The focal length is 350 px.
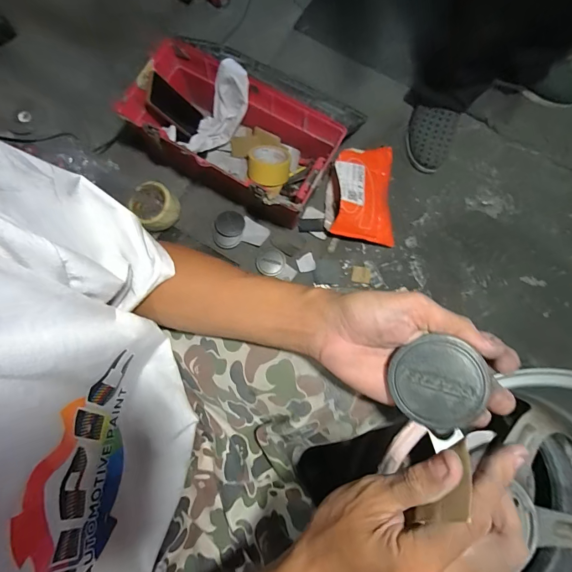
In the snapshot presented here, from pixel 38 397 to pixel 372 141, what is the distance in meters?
0.857

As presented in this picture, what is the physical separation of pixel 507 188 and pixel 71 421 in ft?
3.195

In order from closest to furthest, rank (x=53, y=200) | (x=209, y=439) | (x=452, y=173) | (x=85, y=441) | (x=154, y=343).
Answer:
(x=53, y=200) → (x=85, y=441) → (x=154, y=343) → (x=209, y=439) → (x=452, y=173)

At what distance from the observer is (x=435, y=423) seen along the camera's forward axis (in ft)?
0.807

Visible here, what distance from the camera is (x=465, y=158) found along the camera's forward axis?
0.851 meters

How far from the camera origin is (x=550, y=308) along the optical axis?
795mm

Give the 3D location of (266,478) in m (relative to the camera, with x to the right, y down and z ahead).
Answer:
(-0.024, 0.238, 0.428)

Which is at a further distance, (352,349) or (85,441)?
(85,441)

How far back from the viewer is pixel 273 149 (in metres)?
0.814

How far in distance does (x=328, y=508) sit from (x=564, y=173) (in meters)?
0.996

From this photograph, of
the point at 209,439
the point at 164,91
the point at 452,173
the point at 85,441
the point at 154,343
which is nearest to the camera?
the point at 85,441

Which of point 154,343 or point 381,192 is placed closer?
point 154,343

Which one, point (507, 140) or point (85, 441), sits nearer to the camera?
point (85, 441)

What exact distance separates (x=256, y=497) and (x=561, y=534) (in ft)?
1.758

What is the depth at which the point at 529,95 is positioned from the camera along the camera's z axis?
88.6cm

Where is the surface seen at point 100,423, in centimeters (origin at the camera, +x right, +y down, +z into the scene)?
(-16.6, 12.3, 31.1)

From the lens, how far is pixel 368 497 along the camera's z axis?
22.7 centimetres

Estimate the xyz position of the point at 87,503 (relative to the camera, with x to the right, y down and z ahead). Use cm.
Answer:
(-17.1, 18.7, 29.9)

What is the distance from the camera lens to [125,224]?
11.76 inches

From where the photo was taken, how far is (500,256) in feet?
2.654

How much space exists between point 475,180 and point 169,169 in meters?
0.753

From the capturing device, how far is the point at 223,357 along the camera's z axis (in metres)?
0.349

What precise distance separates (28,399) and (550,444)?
0.809m
